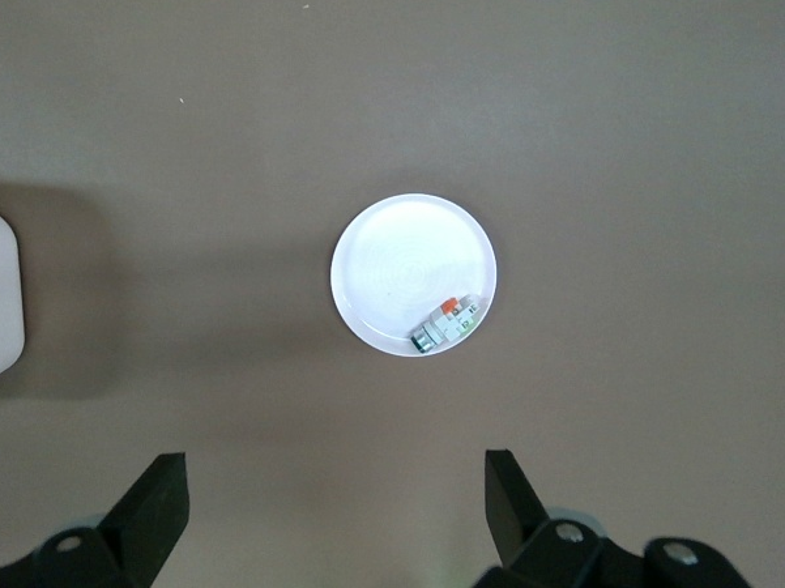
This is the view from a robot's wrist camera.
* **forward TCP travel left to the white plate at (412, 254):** 42 centimetres
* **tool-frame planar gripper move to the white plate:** Right: 6 centimetres, then up: 4 centimetres
